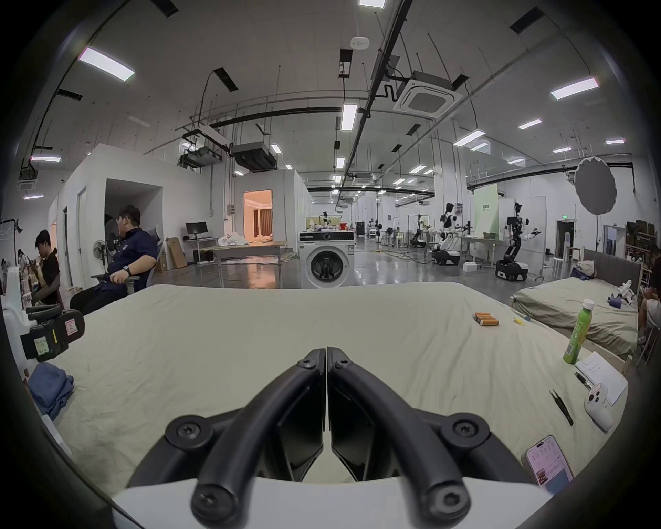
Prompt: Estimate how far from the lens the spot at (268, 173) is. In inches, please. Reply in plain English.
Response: From the lens, the spot at (268, 173) is about 248.5 in away.

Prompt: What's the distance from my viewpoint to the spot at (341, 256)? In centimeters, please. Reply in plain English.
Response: Seen from the camera, the spot at (341, 256) lies at a depth of 204.4 cm.

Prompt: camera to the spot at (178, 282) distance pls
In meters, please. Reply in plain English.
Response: Along the camera's viewing axis, the spot at (178, 282) is 3.123 m out.

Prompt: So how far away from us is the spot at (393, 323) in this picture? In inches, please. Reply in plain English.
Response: From where the picture was taken, the spot at (393, 323) is about 23.8 in away.

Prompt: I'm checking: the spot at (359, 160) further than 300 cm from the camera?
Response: Yep.

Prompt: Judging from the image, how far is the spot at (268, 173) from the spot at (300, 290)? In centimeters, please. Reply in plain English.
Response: Between the spot at (268, 173) and the spot at (300, 290), the distance is 667.3 cm.

